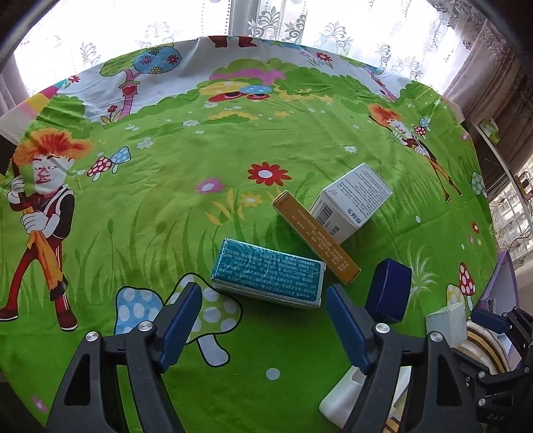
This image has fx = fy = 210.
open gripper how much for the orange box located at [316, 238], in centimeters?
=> approx. 1.6cm
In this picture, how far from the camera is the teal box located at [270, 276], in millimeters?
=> approx. 123mm
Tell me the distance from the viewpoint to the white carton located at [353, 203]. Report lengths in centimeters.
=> approx. 14.2cm
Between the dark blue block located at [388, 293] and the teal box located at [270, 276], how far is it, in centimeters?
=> approx. 9.5cm
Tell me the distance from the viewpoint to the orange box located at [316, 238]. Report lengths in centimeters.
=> approx. 13.7cm
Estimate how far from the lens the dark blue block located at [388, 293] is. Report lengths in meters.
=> approx. 0.132m
